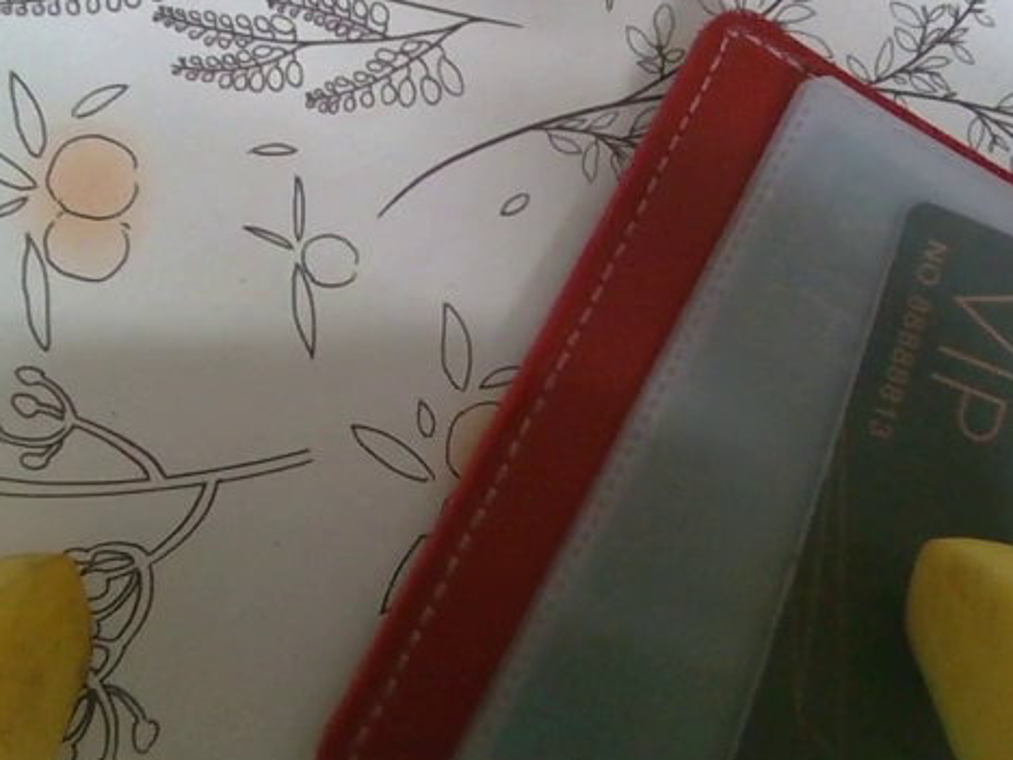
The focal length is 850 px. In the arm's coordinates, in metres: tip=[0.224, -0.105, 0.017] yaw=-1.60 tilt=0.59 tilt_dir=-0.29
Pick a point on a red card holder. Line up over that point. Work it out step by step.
Red card holder: pixel (395, 737)
Going straight down, the gripper lands at: (498, 578)
Error right in the picture ≈ -0.012 m
Error up in the picture ≈ -0.017 m
Picture right, in the arm's axes = (cos(yaw), sin(yaw)) = (cos(-1.60), sin(-1.60)) = (-0.029, -1.000)
Picture up, in the arm's axes = (-sin(yaw), cos(yaw)) = (1.000, -0.029)
Move = error right × picture right + error up × picture up = -0.012 × (-0.029, -1.000) + (-0.017) × (1.000, -0.029) = (-0.017, 0.012) m
New position = tip + move = (0.224, -0.105) + (-0.017, 0.012) = (0.207, -0.093) m
Length of the move = √((-0.017)² + 0.012²) = 0.021 m
Lined up before the move (within 0.02 m)? 0.021 ≥ 0.02, so no
